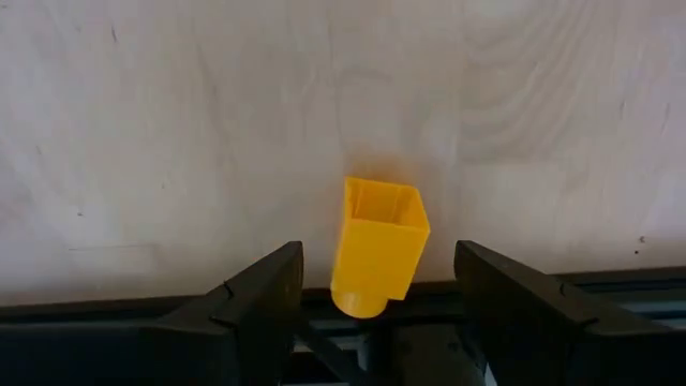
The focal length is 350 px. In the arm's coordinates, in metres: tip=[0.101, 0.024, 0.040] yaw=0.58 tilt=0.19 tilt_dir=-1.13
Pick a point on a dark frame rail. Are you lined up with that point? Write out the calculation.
Dark frame rail: at (515, 290)
Spot straight below the gripper: (376, 238)
Gap right in the image ≈ 0.028 m
Gap up in the image ≈ 0.017 m (measured in the arm's xy plane; from this camera angle, the point appears below the landing spot)
Image right, in the arm's axes = (cos(yaw), sin(yaw)) = (cos(0.58), sin(0.58)) = (0.836, 0.548)
Image up, in the arm's axes = (-sin(yaw), cos(yaw)) = (-0.548, 0.836)
Move = gap right × image right + gap up × image up = 0.028 × (0.836, 0.548) + 0.017 × (-0.548, 0.836) = (0.014, 0.030) m
Goal = tip + move = (0.101, 0.024) + (0.014, 0.030) = (0.115, 0.054) m
Distance to move = √(0.014² + 0.030²) = 0.033 m
Lined up (within 0.02 m)? 0.033 ≥ 0.02, so no
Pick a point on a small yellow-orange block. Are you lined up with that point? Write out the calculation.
Small yellow-orange block: at (379, 250)
Spot straight below the gripper: (376, 238)
Gap right in the image ≈ 0.002 m
Gap up in the image ≈ -0.005 m
Image right, in the arm's axes = (cos(yaw), sin(yaw)) = (cos(0.58), sin(0.58)) = (0.836, 0.548)
Image up, in the arm's axes = (-sin(yaw), cos(yaw)) = (-0.548, 0.836)
Move = gap right × image right + gap up × image up = 0.002 × (0.836, 0.548) + (-0.005) × (-0.548, 0.836) = (0.004, -0.003) m
Goal = tip + move = (0.101, 0.024) + (0.004, -0.003) = (0.105, 0.021) m
Distance to move = √(0.004² + (-0.003)²) = 0.005 m
Lined up (within 0.02 m)? 0.005 < 0.02, so yes
